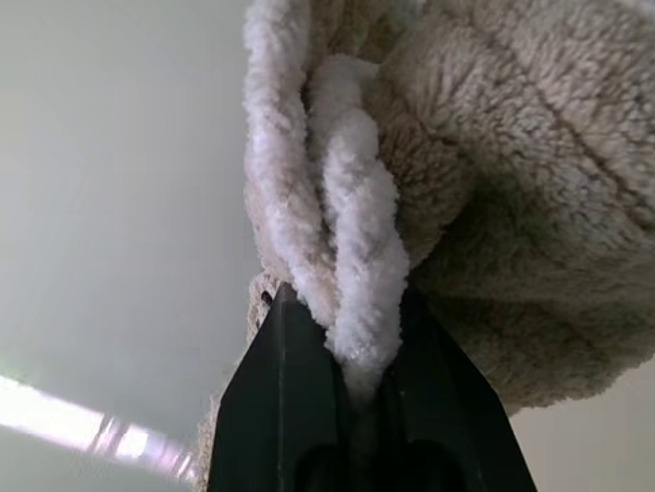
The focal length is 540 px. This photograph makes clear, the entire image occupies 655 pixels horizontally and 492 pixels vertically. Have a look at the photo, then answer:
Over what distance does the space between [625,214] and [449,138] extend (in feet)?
0.076

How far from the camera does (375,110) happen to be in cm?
7.5

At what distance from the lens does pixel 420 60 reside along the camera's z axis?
7.3 cm

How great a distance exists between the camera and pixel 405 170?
0.239 feet

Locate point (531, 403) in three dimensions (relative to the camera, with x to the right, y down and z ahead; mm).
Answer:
(42, 32, 114)

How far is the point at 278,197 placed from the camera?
0.216 ft

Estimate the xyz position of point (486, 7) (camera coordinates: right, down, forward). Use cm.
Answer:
(2.1, -3.1, 7.1)

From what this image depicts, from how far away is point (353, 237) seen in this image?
6.3cm

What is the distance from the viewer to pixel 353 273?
6.4 cm

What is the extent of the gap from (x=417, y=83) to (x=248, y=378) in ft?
0.145

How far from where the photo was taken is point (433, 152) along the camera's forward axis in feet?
0.236

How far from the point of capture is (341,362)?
0.066 metres

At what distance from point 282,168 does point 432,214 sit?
23mm

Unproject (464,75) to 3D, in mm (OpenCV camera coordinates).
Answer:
(17, -22, 69)

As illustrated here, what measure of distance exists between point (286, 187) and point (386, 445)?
0.033 m

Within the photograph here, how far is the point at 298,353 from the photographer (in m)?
0.064

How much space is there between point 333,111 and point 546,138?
26 millimetres
